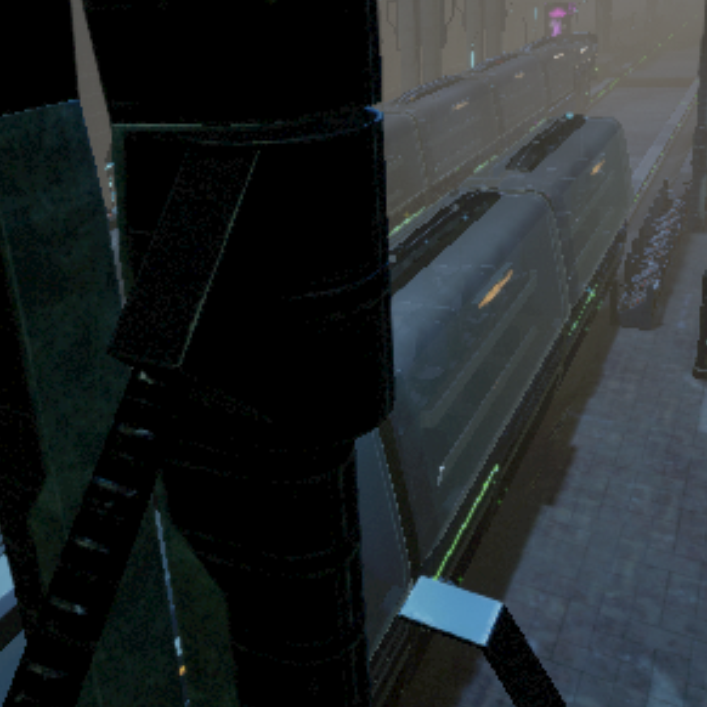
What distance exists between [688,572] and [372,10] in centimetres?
1366

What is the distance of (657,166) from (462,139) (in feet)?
41.1

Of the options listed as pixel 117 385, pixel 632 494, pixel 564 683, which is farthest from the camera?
pixel 632 494

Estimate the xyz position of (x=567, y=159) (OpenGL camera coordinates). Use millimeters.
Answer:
(6363, 5966, -23195)

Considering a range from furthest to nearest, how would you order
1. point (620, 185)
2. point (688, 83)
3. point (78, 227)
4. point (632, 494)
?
point (688, 83) → point (620, 185) → point (632, 494) → point (78, 227)

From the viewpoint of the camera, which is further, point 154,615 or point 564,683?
point 564,683

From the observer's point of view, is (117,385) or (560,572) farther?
(560,572)

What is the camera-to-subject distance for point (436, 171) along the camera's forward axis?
2794cm

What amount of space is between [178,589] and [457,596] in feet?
11.1

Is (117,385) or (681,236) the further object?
(681,236)

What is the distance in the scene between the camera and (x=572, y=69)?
146 feet

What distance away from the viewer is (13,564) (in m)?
2.42

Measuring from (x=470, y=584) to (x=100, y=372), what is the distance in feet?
42.6

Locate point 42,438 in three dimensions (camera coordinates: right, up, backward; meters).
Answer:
(-0.82, -0.21, -2.04)

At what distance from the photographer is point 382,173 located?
1.49 meters

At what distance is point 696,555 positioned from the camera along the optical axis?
13706 millimetres

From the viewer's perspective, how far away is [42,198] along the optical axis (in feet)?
6.10

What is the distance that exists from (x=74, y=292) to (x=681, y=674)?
38.7ft

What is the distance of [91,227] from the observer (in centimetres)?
202

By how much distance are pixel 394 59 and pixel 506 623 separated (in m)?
64.4

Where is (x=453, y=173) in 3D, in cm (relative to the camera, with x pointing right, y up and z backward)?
(371, 695, -2901)

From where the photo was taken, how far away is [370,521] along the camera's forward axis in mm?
9877

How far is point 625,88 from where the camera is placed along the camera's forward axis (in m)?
62.6
